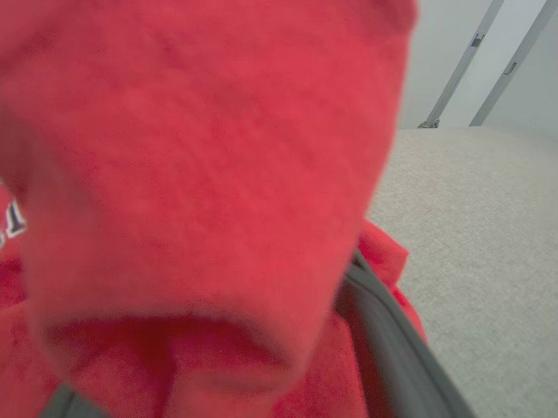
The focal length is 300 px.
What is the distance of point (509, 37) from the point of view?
0.768 m

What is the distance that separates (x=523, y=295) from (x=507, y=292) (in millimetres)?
13

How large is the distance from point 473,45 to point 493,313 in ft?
2.798

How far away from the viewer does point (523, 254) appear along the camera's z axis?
246mm

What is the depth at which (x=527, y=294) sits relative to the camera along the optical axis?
0.214 m

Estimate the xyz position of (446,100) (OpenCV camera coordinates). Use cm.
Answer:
(49.3, -32.0, 90.7)

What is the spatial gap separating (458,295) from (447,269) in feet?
0.068

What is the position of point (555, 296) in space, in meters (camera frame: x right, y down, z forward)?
(0.201, 0.063, 0.220)

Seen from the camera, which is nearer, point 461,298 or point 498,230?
point 461,298

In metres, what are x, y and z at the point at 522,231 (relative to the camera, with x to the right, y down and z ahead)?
(0.211, 0.019, 0.266)

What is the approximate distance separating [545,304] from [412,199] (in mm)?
117

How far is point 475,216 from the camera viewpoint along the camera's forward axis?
26.8 cm

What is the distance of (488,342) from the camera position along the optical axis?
0.177 meters

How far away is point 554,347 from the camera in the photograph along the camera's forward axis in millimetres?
188

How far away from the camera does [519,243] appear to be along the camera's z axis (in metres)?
0.253

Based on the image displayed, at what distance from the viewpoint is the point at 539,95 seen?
2.337 feet

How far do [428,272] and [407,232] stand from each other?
3.7 centimetres

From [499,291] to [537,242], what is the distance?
3.52 inches

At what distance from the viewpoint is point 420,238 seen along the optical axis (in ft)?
0.763
